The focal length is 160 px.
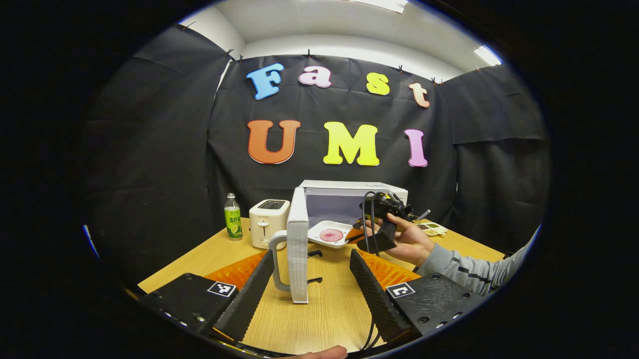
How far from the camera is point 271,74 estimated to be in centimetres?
82.2

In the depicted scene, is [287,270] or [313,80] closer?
[287,270]

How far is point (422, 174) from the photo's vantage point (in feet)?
3.016

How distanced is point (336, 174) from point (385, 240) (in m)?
0.670

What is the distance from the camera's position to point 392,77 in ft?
2.931

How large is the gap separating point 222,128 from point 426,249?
3.705ft

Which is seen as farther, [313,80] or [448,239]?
[313,80]

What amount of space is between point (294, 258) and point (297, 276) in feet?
0.135

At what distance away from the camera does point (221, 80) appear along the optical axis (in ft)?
2.496

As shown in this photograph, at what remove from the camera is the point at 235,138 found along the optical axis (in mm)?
831

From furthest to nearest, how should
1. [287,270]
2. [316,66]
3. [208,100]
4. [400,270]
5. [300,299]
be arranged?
[316,66], [208,100], [287,270], [300,299], [400,270]

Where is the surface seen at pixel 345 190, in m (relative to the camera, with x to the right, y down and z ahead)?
(0.093, 0.029, 0.542)

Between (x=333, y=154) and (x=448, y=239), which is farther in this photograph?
(x=333, y=154)

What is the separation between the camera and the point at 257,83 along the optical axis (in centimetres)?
81.7

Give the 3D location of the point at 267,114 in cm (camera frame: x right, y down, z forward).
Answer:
(-30.8, -46.8, 85.2)

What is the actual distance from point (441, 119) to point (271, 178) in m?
1.383

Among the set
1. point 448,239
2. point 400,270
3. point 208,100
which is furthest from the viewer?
point 208,100

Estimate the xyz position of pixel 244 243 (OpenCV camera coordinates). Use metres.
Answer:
(-0.268, 0.250, 0.502)

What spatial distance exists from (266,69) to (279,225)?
114.3 cm

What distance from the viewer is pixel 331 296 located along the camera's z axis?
28.2 centimetres

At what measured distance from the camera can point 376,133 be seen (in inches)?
36.11

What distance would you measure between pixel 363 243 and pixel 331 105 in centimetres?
92.6

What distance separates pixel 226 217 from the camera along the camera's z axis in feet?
1.615
